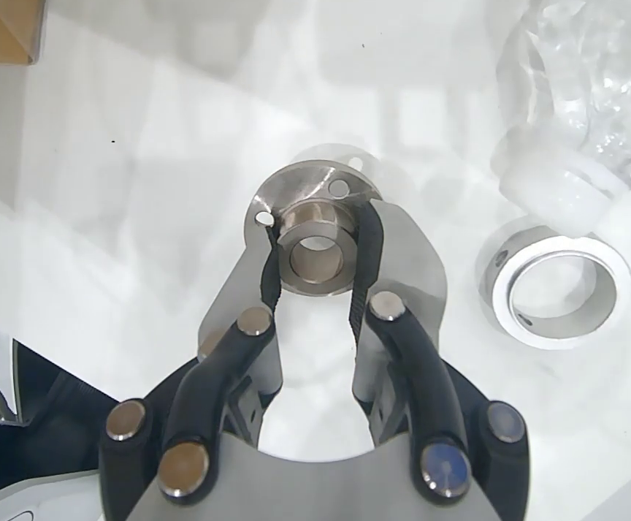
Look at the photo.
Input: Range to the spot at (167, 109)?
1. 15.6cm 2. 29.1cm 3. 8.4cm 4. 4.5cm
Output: 1
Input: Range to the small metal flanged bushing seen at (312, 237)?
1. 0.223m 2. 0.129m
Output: 2
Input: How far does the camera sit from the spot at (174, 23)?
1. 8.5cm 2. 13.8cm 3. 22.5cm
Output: 2
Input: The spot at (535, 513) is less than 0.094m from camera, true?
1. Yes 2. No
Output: 2
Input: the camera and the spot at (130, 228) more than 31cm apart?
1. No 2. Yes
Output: 1
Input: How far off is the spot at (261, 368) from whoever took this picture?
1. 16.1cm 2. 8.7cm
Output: 2
